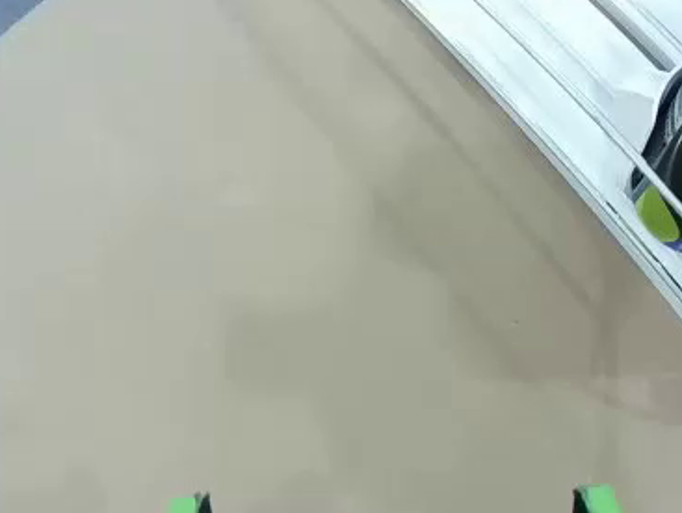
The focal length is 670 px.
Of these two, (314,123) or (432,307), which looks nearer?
(432,307)

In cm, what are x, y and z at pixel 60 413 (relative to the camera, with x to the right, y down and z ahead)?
(-13.1, 7.1, 28.5)

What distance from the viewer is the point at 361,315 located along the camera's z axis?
0.269 meters

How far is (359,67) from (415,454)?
0.170 metres

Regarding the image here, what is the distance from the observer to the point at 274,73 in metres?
0.303

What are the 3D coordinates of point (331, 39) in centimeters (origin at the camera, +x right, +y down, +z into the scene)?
(-0.5, -10.1, 30.2)

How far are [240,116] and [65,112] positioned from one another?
0.100m

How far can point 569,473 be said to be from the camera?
0.239m

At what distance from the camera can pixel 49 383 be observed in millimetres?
290

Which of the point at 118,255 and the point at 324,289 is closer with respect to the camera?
the point at 324,289

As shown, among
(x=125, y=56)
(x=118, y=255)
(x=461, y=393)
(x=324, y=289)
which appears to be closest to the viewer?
(x=461, y=393)

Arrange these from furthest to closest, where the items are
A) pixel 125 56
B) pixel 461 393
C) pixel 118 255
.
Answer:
pixel 125 56
pixel 118 255
pixel 461 393

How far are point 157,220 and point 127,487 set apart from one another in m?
0.120

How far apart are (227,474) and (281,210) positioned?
11.4cm

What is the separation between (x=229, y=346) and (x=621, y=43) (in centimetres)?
21.7

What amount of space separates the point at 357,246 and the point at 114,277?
0.372ft

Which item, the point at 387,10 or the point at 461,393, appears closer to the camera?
the point at 461,393

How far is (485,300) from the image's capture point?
261 millimetres

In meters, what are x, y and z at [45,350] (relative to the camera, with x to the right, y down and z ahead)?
(-0.141, 0.043, 0.294)

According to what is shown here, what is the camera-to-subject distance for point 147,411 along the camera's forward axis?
277mm

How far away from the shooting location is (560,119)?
26.6 cm

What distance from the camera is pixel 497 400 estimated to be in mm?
251

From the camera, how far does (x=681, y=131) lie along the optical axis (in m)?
0.179
